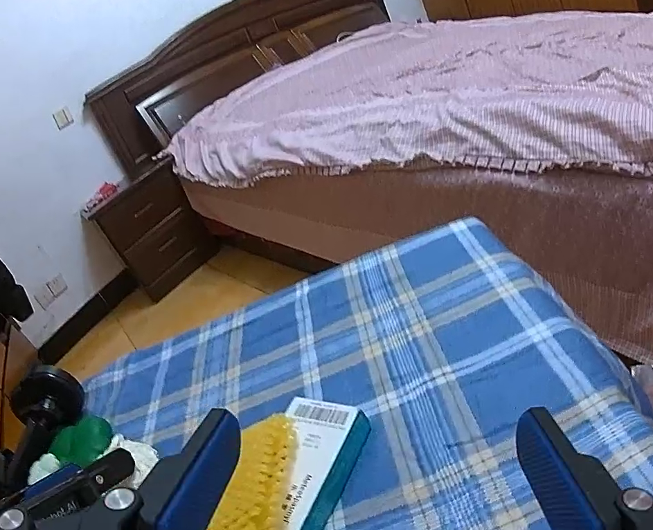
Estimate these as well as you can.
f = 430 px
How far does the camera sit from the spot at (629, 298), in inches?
21.5in
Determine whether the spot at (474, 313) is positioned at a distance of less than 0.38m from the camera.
yes
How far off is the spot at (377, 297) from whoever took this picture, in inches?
13.2in
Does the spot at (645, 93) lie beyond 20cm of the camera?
yes
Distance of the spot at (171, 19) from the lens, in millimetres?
1897mm
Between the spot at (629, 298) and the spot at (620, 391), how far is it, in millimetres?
480mm
